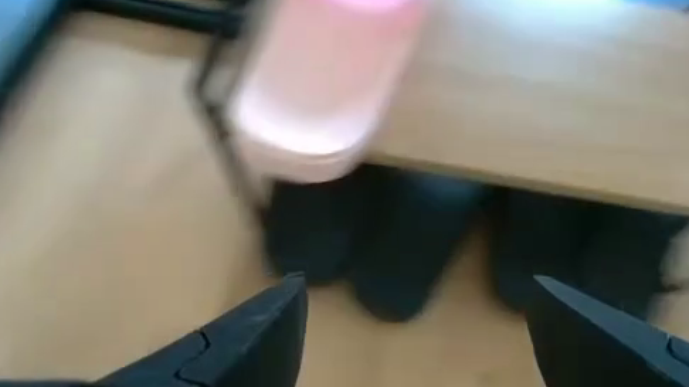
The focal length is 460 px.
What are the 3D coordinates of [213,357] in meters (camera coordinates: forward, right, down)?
(0.066, -0.019, 0.024)

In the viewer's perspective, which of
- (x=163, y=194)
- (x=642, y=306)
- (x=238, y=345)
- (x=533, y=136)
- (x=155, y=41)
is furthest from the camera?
(x=155, y=41)

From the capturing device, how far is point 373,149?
28.8cm

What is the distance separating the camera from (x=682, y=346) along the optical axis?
0.066m

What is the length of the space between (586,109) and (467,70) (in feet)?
0.288

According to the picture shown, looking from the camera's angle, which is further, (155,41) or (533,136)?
(155,41)

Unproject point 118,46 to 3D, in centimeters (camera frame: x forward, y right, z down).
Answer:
(51.2, -23.9, -15.6)

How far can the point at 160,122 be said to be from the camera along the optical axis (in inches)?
18.35

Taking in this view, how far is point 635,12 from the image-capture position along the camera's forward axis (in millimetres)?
364

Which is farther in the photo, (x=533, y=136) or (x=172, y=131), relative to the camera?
(x=172, y=131)

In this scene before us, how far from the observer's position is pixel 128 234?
406 millimetres

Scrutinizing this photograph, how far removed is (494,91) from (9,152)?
0.427m

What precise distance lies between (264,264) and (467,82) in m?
0.221

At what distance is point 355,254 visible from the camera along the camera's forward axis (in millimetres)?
375

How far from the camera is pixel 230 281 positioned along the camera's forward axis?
389 mm

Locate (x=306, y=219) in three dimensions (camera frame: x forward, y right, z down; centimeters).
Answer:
(38.5, -3.0, 2.2)

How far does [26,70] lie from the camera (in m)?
0.469

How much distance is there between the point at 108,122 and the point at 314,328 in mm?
284

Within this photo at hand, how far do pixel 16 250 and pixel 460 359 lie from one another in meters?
0.377

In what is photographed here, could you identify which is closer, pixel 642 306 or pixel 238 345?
pixel 238 345

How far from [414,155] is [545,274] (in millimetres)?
175

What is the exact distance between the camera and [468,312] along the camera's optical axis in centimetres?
38.3

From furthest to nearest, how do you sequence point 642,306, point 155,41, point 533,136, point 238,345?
point 155,41
point 642,306
point 533,136
point 238,345
